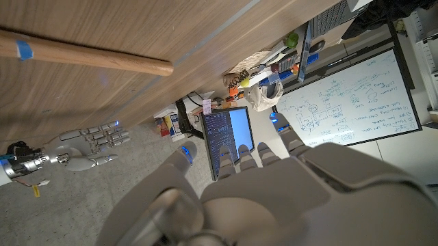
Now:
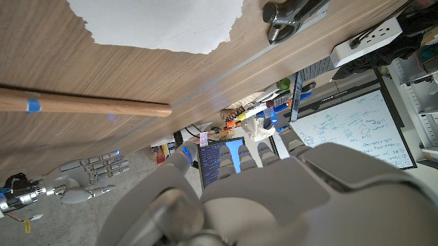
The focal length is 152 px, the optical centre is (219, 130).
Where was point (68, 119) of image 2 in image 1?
[66, 77]
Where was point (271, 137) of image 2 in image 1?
[274, 107]
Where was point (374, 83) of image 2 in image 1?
[387, 42]
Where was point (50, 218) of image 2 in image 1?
[67, 186]
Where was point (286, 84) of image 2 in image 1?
[294, 40]
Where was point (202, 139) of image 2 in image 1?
[205, 106]
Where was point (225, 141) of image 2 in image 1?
[228, 109]
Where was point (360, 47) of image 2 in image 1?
out of view
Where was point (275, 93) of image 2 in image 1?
[281, 54]
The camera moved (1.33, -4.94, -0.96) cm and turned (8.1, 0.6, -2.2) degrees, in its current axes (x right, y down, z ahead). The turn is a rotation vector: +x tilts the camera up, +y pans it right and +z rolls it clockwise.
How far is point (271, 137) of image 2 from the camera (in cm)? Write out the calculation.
Match in image 1: (274, 107)
Lens distortion: small
Without the rotation = (274, 107) rotated by (-8.1, -0.6, 2.2) degrees = (272, 131)
Disparity in y = 131 − 137 = -6 px, too small to triangulate
Depth by eye ≈ 196.8 cm
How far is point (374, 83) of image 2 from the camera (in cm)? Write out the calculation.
Match in image 1: (387, 42)
Lens distortion: small, but non-square pixels can throw off triangulation
Depth by eye ≈ 154.3 cm
